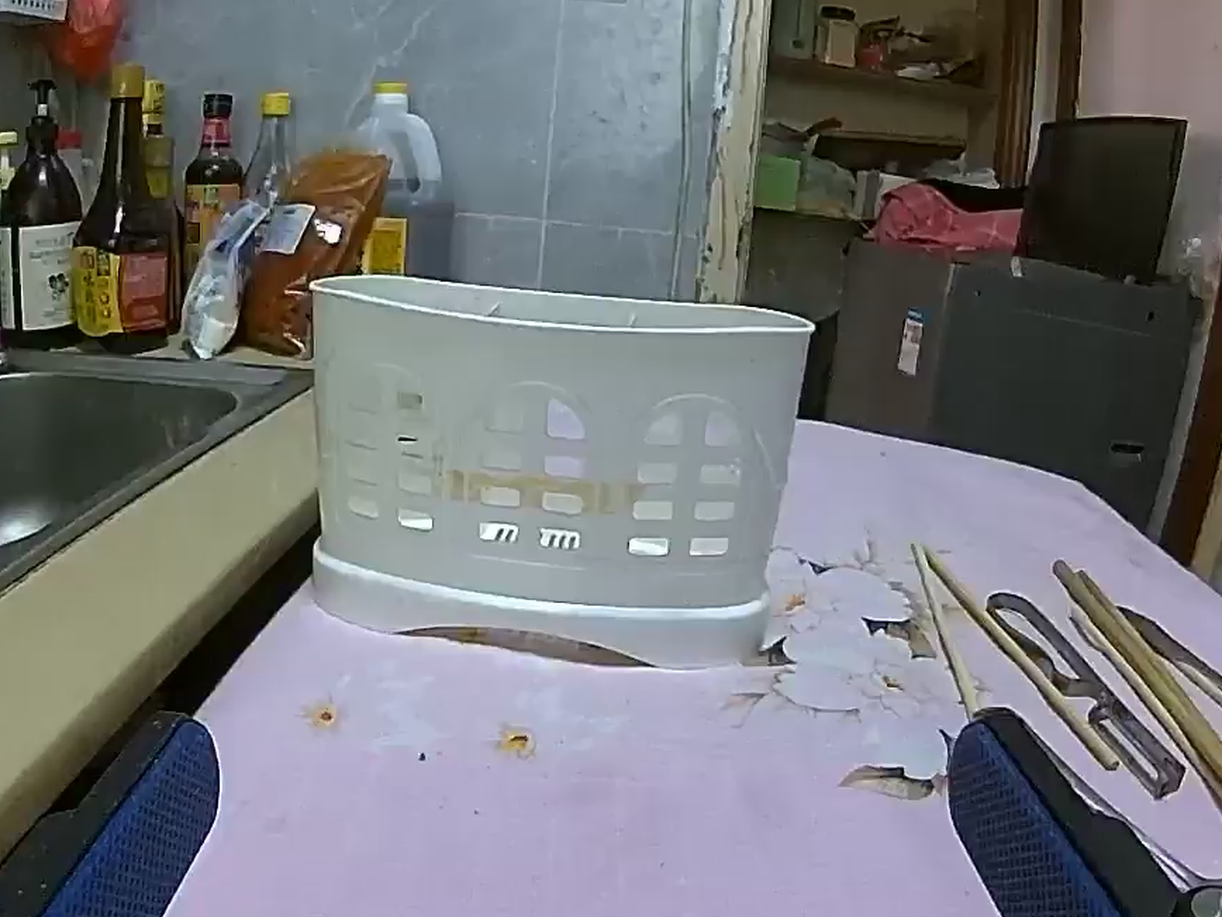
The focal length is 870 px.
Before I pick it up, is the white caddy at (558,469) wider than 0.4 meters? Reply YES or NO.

NO

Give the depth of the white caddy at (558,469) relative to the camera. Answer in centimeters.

Approx. 30.0 centimeters

